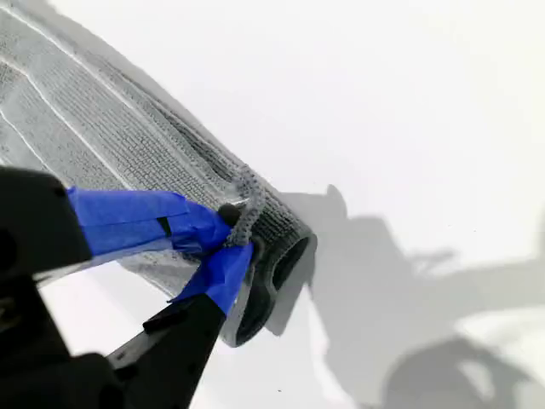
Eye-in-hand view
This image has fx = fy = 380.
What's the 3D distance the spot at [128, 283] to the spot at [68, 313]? Around 0.098m, point to point.
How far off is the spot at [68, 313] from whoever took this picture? Somewhere near 0.334m.
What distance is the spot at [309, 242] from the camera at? That's 0.186m.
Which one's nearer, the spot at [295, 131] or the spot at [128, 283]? the spot at [295, 131]
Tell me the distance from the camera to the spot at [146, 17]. About 0.213m from the camera.
